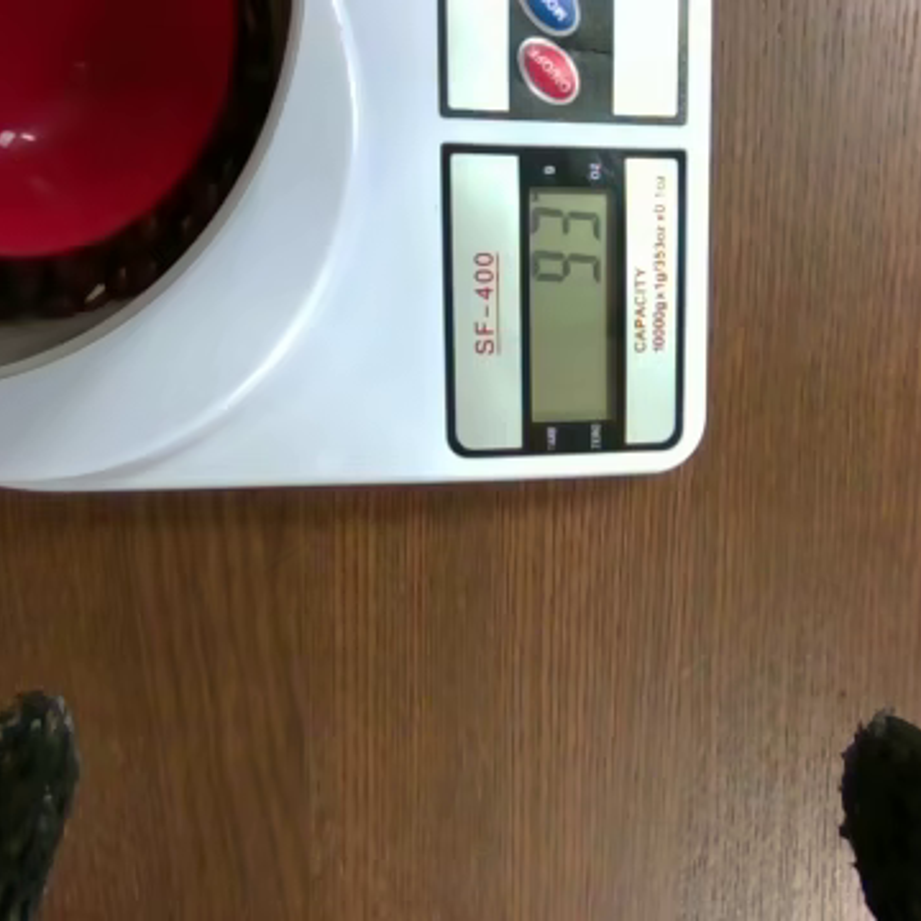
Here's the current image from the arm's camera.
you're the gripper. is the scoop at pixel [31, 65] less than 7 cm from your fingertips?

No.

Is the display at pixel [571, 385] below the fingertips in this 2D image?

No.

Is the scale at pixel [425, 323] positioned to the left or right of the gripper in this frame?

Left.

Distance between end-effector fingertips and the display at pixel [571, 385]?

11.2 cm.

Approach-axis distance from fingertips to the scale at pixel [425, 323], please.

10.8 cm.

